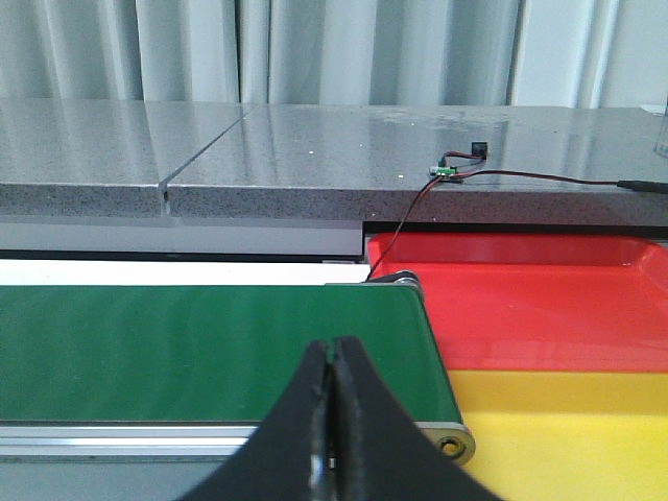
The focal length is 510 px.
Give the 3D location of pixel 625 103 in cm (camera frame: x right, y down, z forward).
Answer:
(66.5, -30.3, 116.9)

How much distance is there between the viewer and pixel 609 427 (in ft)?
1.18

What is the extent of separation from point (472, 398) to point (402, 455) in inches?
13.02

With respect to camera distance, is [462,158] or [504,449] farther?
[462,158]

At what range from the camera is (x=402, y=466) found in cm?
6.8

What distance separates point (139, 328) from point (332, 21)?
102.0cm

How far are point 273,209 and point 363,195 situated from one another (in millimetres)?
101

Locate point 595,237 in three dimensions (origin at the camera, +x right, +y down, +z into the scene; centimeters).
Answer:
(29.7, -0.1, 58.2)

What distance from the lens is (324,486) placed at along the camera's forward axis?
67mm

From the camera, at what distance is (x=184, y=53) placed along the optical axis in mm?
1211

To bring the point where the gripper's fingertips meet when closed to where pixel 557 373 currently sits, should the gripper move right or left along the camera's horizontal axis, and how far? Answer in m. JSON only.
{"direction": "right", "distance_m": 0.159}

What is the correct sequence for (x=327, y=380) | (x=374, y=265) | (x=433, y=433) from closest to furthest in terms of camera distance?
(x=327, y=380), (x=433, y=433), (x=374, y=265)

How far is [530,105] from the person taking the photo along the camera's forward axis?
1.19 metres

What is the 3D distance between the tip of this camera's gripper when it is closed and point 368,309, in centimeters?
26.1

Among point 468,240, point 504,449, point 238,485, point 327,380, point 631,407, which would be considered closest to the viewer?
point 238,485

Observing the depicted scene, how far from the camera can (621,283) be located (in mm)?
559

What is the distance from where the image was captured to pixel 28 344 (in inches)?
13.22

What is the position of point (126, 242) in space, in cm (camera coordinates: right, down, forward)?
(-23.9, 0.5, 60.7)

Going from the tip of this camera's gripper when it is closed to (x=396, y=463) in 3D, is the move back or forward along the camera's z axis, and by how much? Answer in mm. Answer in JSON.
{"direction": "back", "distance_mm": 48}

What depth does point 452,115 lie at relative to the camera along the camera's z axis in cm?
99.7

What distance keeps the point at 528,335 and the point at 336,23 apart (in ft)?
3.10

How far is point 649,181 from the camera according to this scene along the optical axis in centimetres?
59.5

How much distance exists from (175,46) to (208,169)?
0.72m

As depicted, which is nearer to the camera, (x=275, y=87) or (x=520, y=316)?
(x=520, y=316)

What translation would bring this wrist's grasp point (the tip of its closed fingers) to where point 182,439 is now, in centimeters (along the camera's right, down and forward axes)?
(-8.1, 7.4, 15.6)

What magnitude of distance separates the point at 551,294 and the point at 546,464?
0.24 meters

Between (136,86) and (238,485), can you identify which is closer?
(238,485)
